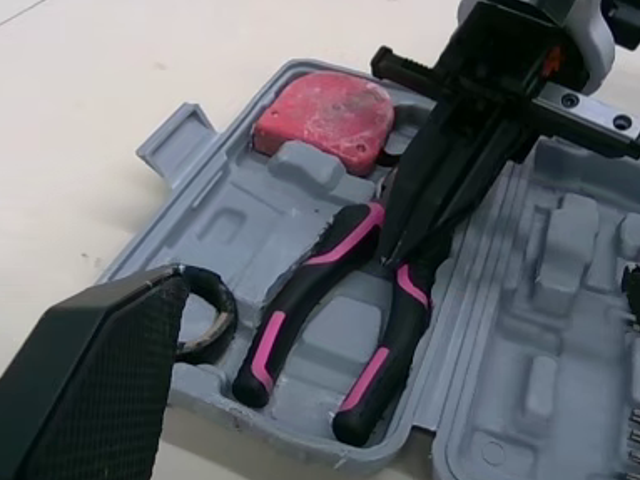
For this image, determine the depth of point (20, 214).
289 mm
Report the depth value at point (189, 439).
219 mm
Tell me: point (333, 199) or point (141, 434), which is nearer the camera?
Point (141, 434)
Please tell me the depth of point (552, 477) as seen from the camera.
206 mm
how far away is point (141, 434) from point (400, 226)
172 mm
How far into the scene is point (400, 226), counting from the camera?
245 mm
